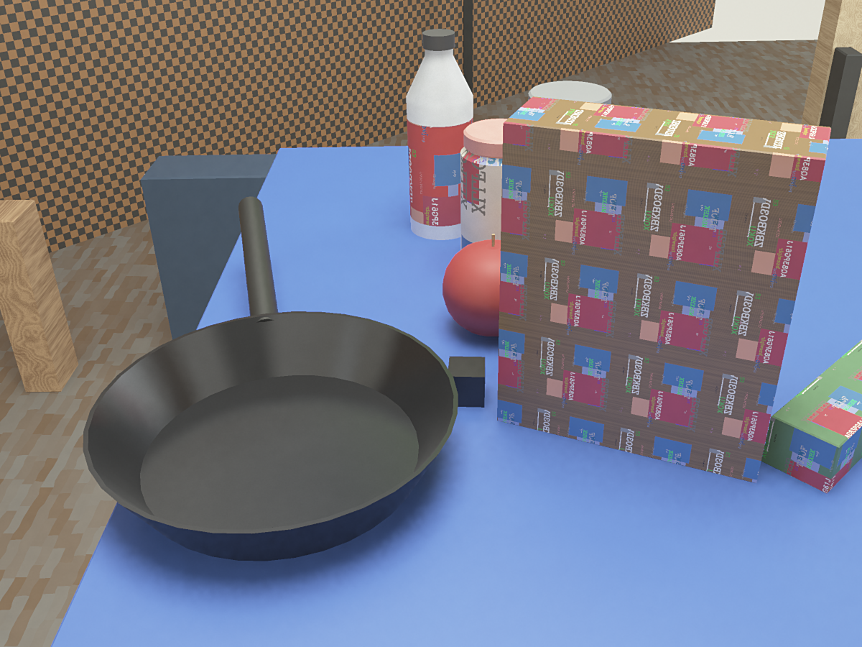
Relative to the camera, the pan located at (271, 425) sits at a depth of 631mm.
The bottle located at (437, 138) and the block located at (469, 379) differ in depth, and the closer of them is the block.
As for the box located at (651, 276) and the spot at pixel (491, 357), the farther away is the spot at pixel (491, 357).
